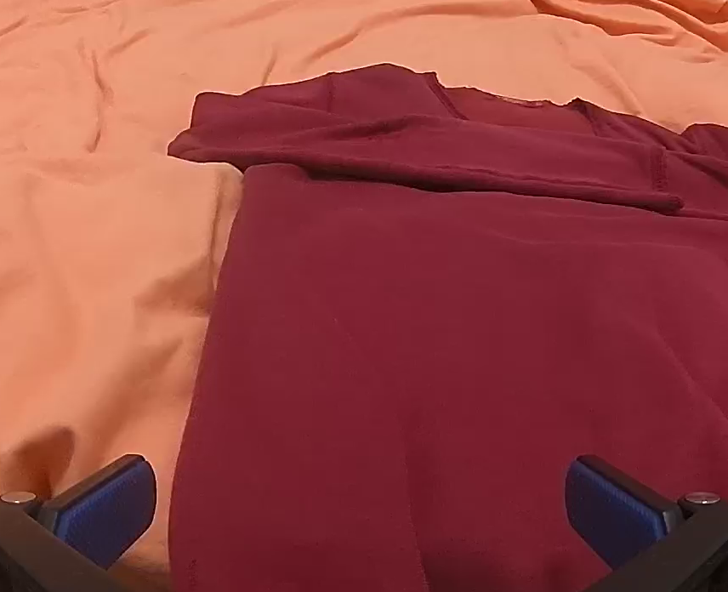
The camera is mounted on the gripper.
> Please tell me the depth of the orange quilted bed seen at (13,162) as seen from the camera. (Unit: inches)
12.2 in
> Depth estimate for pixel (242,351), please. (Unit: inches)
8.6 in
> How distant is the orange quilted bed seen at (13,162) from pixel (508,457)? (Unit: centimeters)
29.5 cm
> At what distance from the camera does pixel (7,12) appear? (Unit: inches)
28.6 in
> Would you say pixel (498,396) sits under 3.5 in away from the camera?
no
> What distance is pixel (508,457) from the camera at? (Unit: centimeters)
19.3 cm
